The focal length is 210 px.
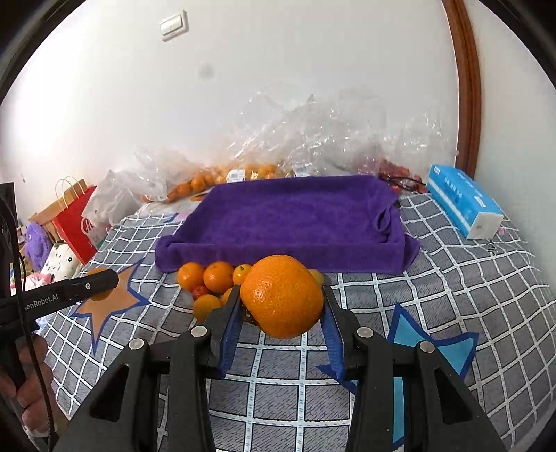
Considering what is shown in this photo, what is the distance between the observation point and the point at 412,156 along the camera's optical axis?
410 mm

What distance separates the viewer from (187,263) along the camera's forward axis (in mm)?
266

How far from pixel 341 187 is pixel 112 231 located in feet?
1.814

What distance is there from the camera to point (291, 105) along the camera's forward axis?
46.4 cm

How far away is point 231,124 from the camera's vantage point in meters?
0.450

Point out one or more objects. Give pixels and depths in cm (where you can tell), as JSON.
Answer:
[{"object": "blue tissue pack", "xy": [462, 202], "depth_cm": 24.7}, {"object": "red paper bag", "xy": [75, 223]}, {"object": "large bumpy orange", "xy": [281, 296], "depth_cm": 9.2}, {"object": "purple towel-lined tray", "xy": [295, 216], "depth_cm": 36.1}]

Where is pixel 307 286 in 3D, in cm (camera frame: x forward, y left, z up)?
(9.7, -1.2, -2.3)

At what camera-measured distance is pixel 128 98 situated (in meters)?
0.441

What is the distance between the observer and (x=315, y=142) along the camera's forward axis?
41.1 centimetres

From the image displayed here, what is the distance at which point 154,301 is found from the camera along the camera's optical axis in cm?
24.6

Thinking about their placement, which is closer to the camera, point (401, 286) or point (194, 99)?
point (401, 286)

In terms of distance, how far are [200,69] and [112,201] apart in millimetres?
476

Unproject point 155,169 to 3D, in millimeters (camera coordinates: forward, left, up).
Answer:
(416, 293, 155)

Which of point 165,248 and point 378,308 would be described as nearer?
point 378,308

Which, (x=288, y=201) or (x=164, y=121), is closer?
(x=288, y=201)

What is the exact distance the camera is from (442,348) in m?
0.144

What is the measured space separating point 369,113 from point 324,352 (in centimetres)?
35.9

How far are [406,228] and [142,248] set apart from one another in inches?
18.72
